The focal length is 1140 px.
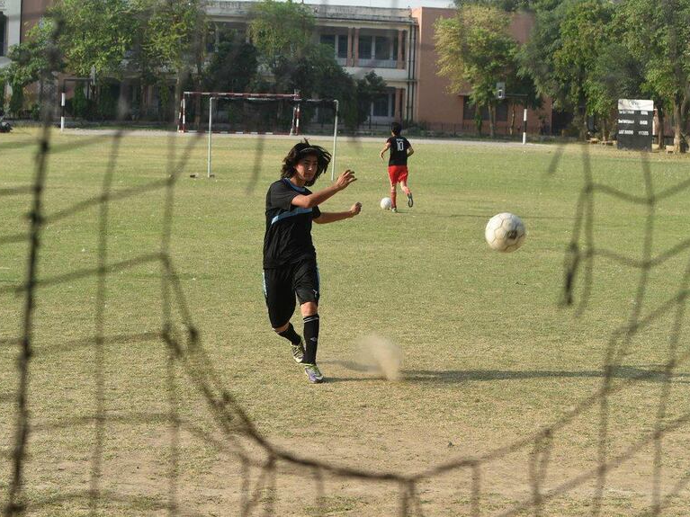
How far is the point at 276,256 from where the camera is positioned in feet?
25.2

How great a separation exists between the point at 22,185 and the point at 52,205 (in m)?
3.86

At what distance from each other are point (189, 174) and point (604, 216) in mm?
11281

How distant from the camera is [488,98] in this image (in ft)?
92.0

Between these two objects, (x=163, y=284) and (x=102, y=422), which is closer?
(x=102, y=422)

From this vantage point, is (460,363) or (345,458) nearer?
(345,458)

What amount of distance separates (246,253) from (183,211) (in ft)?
17.8

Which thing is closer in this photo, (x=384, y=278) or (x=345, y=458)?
(x=345, y=458)

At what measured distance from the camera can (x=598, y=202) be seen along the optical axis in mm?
23751

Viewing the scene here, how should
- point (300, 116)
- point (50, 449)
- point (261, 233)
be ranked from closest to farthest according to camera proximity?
point (50, 449)
point (261, 233)
point (300, 116)

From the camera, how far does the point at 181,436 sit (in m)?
6.05

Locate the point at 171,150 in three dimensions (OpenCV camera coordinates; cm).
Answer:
(-93, -58, 606)

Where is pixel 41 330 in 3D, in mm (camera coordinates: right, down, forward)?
(-2313, 549, 8678)

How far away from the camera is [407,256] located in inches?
546

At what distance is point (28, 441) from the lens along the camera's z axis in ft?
19.0

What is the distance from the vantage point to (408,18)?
29.6 ft

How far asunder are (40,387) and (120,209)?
1244 cm

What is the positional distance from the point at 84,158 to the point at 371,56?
28.3 meters

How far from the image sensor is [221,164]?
109 ft

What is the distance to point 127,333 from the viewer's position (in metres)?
8.72

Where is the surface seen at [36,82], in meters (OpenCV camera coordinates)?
(-1.60, -0.92, 5.91)

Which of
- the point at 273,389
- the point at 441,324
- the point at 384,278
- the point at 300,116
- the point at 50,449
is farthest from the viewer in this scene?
the point at 300,116

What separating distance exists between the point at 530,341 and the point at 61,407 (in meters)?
3.88
